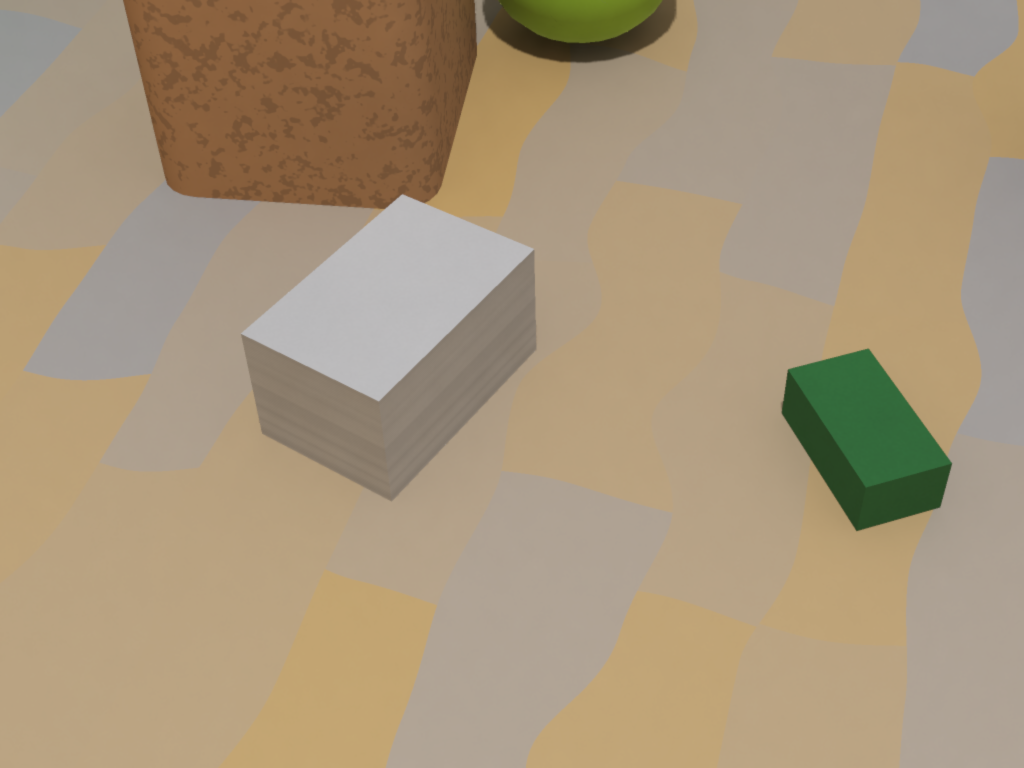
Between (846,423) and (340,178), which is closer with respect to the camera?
(846,423)

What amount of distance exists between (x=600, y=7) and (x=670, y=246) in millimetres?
86

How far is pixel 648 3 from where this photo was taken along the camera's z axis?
0.448m

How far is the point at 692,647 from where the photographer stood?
0.308m

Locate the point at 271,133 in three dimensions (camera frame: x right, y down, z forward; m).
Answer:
(-0.064, -0.067, 0.400)

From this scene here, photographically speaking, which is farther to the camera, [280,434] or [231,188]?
[231,188]

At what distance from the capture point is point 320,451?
343 mm

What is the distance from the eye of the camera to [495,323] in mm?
347

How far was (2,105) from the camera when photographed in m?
0.454

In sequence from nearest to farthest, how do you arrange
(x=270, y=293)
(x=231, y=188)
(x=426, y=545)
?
(x=426, y=545)
(x=270, y=293)
(x=231, y=188)

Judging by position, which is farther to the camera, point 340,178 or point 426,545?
point 340,178

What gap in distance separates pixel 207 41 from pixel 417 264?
8.9 centimetres

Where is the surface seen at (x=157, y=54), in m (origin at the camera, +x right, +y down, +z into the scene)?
(-0.092, -0.085, 0.387)

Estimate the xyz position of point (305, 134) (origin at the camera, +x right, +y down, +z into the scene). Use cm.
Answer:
(-5.5, -6.7, 39.9)

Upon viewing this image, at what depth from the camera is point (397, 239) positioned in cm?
35.3

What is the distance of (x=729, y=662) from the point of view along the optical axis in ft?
1.001

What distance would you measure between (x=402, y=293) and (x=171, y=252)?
0.306ft

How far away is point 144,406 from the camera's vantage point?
14.23 inches

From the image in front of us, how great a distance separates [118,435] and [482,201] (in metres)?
0.122

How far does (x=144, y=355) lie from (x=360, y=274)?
0.220 feet

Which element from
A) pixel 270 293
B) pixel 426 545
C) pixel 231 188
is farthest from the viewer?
pixel 231 188

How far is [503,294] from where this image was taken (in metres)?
0.345

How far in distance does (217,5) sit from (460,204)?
0.085 m
